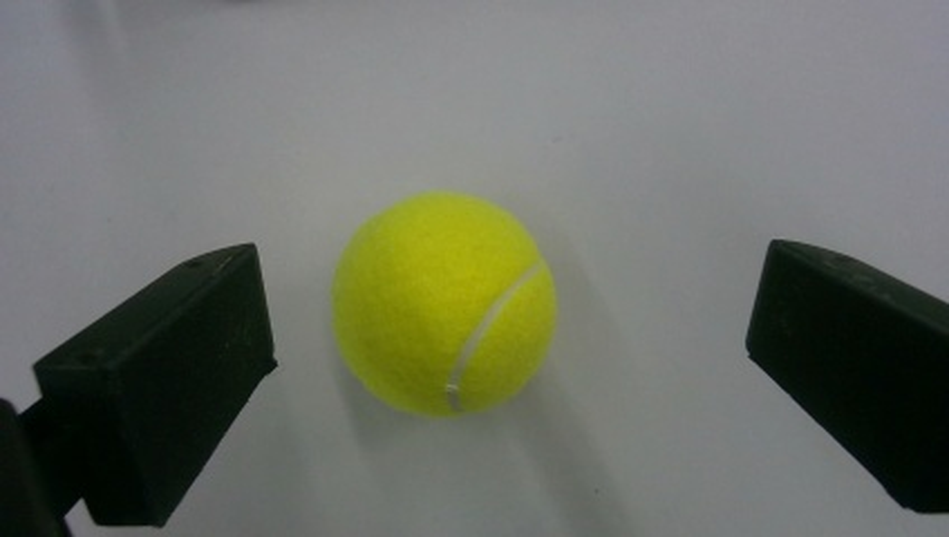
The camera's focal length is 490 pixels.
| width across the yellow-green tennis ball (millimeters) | 61 |
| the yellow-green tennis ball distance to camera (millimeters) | 119 |
